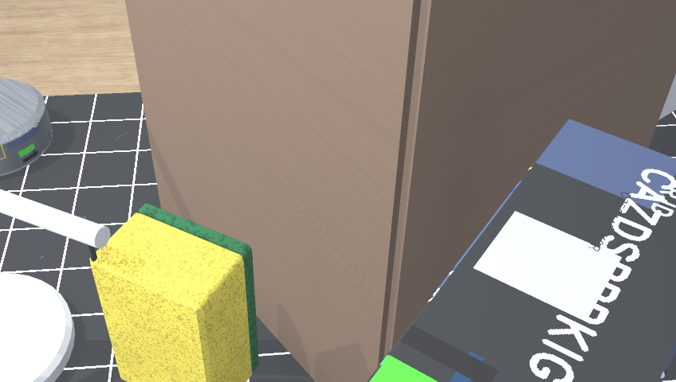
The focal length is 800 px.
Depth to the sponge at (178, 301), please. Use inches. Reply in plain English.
Its depth is about 12.9 in.

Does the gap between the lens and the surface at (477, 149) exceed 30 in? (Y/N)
N

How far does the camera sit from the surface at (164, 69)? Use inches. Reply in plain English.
The surface at (164, 69) sits about 17.6 in away.

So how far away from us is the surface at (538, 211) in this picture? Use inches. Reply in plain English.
Roughly 9.5 in from the viewpoint.

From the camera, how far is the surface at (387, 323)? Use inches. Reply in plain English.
That's 14.5 in.

